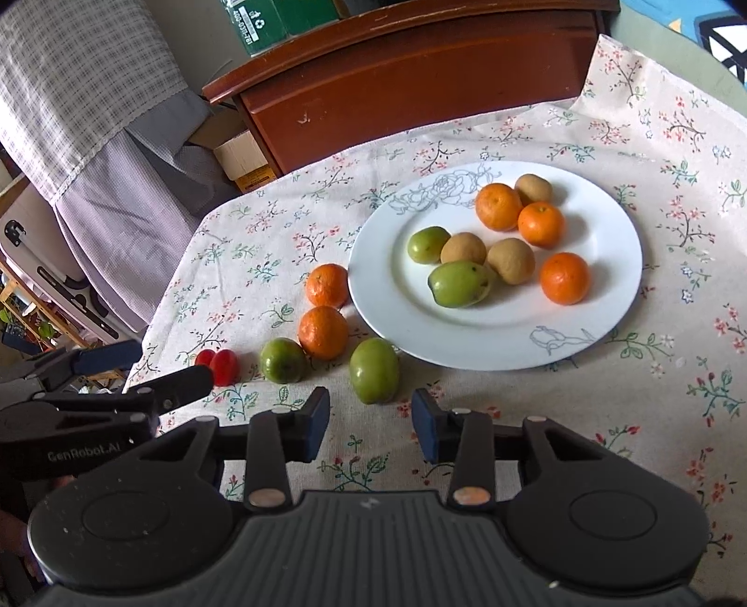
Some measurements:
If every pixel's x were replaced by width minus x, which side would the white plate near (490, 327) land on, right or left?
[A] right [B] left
[B] left
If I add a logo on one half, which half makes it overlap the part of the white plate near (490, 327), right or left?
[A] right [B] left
[A] right
